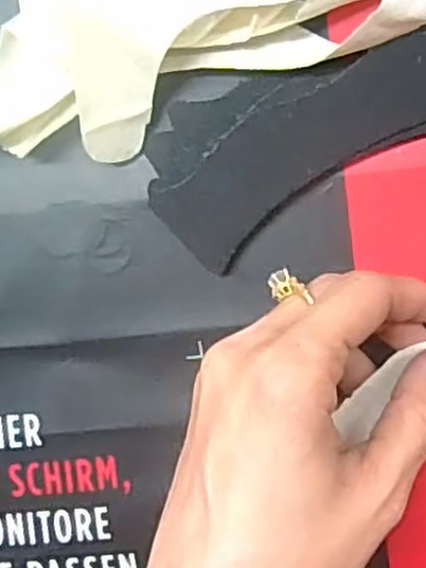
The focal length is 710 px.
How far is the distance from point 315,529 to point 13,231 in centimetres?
15.5

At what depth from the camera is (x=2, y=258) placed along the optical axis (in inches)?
10.97

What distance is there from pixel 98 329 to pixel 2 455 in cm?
6.4

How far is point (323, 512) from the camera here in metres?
0.199

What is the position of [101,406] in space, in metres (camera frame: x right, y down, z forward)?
(-0.041, 0.045, 0.281)

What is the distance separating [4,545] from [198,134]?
17.5cm

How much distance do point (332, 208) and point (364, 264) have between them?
23mm

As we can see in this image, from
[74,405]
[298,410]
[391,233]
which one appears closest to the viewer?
[298,410]

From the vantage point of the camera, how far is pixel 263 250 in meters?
0.260

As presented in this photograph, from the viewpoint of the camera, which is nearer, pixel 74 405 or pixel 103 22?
pixel 103 22

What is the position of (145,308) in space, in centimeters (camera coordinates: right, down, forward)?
(-2.4, 0.8, 27.1)

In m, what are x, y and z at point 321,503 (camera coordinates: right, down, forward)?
(0.030, 0.060, 0.199)

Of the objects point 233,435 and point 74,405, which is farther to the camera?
point 74,405

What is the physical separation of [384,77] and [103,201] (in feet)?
0.364

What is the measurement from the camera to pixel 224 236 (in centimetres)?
25.5

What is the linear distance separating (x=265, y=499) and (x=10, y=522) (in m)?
0.139

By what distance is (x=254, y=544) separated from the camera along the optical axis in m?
0.196

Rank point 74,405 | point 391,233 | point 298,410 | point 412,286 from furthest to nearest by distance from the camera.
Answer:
point 74,405
point 391,233
point 412,286
point 298,410

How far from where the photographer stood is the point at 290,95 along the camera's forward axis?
242mm

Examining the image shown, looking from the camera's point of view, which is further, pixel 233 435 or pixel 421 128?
pixel 421 128

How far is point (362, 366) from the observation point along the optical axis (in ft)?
0.806

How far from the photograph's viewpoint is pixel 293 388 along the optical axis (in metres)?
0.192

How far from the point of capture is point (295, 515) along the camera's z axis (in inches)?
7.72
